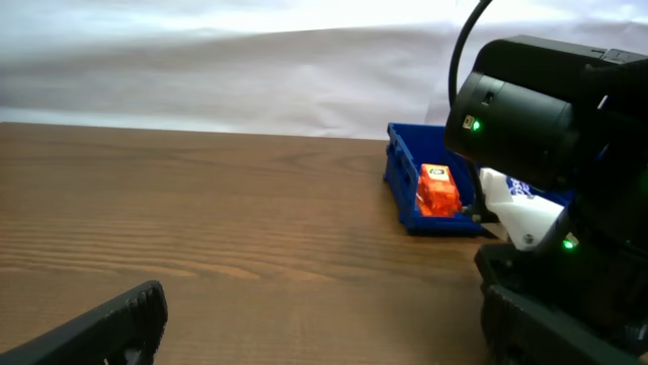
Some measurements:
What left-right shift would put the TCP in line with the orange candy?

12.7 centimetres to the right.

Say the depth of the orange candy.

Approx. 39.4 centimetres.

